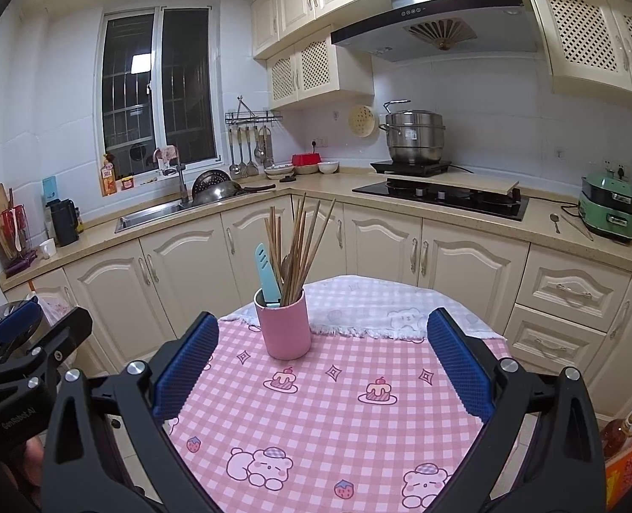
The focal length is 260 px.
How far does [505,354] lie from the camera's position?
1.104 ft

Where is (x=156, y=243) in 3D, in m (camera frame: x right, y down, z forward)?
(-0.729, -0.049, 1.043)

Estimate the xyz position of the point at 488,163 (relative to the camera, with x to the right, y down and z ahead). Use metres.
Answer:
(0.873, -0.456, 1.059)

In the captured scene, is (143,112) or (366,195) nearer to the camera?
(366,195)

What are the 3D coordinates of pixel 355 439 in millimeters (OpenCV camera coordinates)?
(48, 233, 270)

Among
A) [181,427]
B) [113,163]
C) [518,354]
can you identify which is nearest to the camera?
[181,427]

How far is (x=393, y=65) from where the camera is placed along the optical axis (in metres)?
1.207

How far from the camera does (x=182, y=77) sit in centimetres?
133.6

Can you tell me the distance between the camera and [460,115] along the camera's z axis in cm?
106.5

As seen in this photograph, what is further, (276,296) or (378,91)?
(378,91)

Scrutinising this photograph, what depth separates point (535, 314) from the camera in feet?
2.061

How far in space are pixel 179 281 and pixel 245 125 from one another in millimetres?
1206

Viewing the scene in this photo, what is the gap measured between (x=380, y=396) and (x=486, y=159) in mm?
1262

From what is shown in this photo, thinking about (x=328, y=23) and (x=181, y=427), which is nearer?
(x=181, y=427)

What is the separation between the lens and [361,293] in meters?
0.574

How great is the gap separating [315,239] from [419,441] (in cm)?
122.1

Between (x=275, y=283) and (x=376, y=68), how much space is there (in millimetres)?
1554

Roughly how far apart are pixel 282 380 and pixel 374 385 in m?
0.140

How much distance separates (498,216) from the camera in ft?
2.349

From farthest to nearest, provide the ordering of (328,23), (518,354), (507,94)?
(328,23), (507,94), (518,354)

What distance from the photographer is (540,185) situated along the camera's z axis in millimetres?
873

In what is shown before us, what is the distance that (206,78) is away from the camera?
1450mm

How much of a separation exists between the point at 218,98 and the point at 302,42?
27.91 inches
